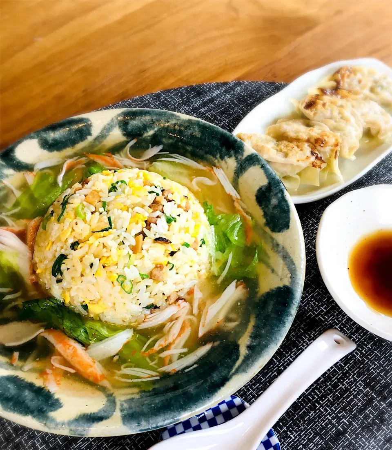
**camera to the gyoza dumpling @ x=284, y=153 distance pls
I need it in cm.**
45 cm

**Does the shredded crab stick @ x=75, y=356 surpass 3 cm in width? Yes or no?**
no

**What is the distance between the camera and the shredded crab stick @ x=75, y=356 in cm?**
32 cm

